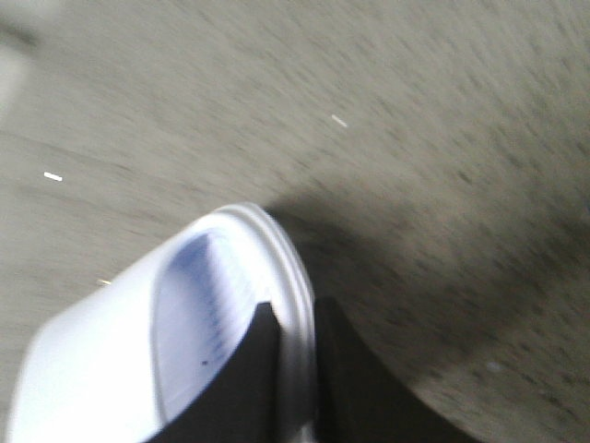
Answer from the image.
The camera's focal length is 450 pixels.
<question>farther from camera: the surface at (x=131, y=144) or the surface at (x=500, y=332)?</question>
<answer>surface at (x=131, y=144)</answer>
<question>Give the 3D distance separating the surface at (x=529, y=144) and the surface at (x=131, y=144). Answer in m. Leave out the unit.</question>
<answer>0.237</answer>
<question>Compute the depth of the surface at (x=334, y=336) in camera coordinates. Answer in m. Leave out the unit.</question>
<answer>0.094</answer>
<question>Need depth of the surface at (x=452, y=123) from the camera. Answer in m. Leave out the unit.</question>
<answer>0.163</answer>
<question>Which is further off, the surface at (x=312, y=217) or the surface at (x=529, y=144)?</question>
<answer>surface at (x=312, y=217)</answer>
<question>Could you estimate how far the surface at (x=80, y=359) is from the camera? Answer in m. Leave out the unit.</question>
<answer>0.162</answer>
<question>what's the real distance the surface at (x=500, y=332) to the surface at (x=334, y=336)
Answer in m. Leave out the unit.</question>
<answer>0.075</answer>
